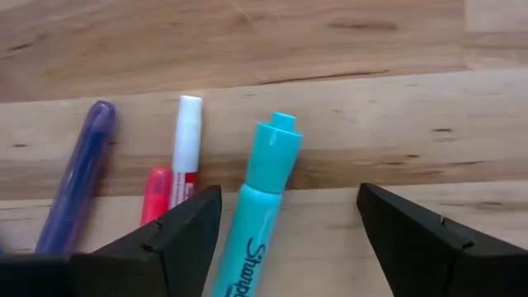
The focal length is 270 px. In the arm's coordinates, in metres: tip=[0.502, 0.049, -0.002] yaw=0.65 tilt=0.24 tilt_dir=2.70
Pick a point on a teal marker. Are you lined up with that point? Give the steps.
Teal marker: pixel (262, 223)
Where the gripper would land: (294, 190)
Error right in the picture ≈ -0.011 m
Error up in the picture ≈ -0.008 m
Picture right, in the arm's axes = (cos(yaw), sin(yaw)) = (cos(0.65), sin(0.65)) = (0.796, 0.605)
Picture up, in the arm's axes = (-sin(yaw), cos(yaw)) = (-0.605, 0.796)
Move = error right * picture right + error up * picture up = -0.011 * (0.796, 0.605) + (-0.008) * (-0.605, 0.796) = (-0.004, -0.013) m
Goal = tip + move = (0.502, 0.049) + (-0.004, -0.013) = (0.498, 0.036) m
Length of the move = sqrt((-0.004)^2 + (-0.013)^2) = 0.014 m
Lined up (within 0.02 m)? 0.014 < 0.02, so yes
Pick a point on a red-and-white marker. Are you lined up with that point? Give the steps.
Red-and-white marker: pixel (183, 157)
Where the gripper would land: (294, 190)
Error right in the picture ≈ -0.045 m
Error up in the picture ≈ 0.015 m
Picture right, in the arm's axes = (cos(yaw), sin(yaw)) = (cos(0.65), sin(0.65)) = (0.796, 0.605)
Picture up, in the arm's axes = (-sin(yaw), cos(yaw)) = (-0.605, 0.796)
Move = error right * picture right + error up * picture up = -0.045 * (0.796, 0.605) + 0.015 * (-0.605, 0.796) = (-0.045, -0.015) m
Goal = tip + move = (0.502, 0.049) + (-0.045, -0.015) = (0.457, 0.034) m
Length of the move = sqrt((-0.045)^2 + (-0.015)^2) = 0.047 m
Lined up (within 0.02 m)? 0.047 >= 0.02, so no
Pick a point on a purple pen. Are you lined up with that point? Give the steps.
Purple pen: pixel (78, 176)
Where the gripper would land: (294, 190)
Error right in the picture ≈ -0.090 m
Error up in the picture ≈ 0.006 m
Picture right, in the arm's axes = (cos(yaw), sin(yaw)) = (cos(0.65), sin(0.65)) = (0.796, 0.605)
Picture up, in the arm's axes = (-sin(yaw), cos(yaw)) = (-0.605, 0.796)
Move = error right * picture right + error up * picture up = -0.090 * (0.796, 0.605) + 0.006 * (-0.605, 0.796) = (-0.075, -0.050) m
Goal = tip + move = (0.502, 0.049) + (-0.075, -0.050) = (0.427, -0.001) m
Length of the move = sqrt((-0.075)^2 + (-0.050)^2) = 0.090 m
Lined up (within 0.02 m)? 0.090 >= 0.02, so no
